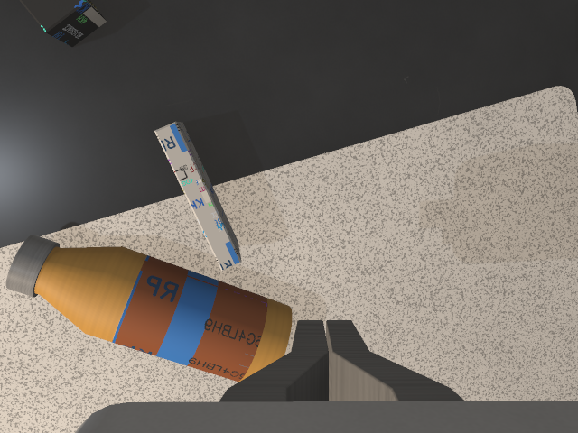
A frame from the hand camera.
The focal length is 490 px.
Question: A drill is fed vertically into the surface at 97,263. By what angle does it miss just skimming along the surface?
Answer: 36°

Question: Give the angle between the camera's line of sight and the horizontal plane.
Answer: 77°

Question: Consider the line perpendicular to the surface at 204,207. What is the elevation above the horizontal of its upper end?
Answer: 90°

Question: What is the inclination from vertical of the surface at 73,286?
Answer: 65°

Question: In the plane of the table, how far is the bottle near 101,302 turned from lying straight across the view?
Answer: 23°

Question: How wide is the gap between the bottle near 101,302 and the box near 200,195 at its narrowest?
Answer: 13 mm

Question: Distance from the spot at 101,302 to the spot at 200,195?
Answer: 72 mm

